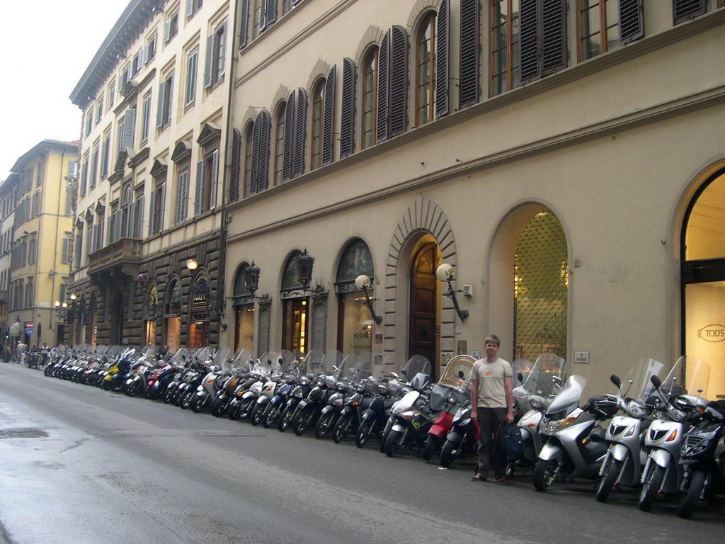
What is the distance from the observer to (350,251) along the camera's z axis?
66.6 feet

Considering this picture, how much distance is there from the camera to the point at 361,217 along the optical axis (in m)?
19.6

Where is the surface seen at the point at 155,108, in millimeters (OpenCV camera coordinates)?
(-9475, -7467, 36781)

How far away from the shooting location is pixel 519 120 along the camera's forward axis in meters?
14.8

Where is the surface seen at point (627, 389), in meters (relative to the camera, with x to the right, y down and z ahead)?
(2.92, 1.29, 8.84)

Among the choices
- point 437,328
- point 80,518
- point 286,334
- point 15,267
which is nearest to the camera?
point 80,518

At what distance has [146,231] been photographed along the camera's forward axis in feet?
118

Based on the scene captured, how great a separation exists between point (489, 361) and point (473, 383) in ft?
1.06

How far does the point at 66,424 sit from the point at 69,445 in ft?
9.61

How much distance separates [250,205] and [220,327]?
4.28 metres

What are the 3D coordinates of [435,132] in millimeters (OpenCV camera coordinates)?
(1547, -2937, 16969)

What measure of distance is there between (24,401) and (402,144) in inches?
412

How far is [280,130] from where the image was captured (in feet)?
81.0

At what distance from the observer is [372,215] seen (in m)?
19.2

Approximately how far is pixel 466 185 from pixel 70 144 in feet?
180

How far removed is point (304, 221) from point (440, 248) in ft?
21.6

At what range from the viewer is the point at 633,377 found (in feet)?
29.2

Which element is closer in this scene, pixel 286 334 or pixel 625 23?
pixel 625 23

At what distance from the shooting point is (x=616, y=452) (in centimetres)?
797

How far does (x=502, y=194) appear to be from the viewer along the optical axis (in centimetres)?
1507

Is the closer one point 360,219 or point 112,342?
point 360,219

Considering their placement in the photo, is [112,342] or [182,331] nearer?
[182,331]

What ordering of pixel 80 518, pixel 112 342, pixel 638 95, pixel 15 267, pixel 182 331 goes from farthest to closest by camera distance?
1. pixel 15 267
2. pixel 112 342
3. pixel 182 331
4. pixel 638 95
5. pixel 80 518
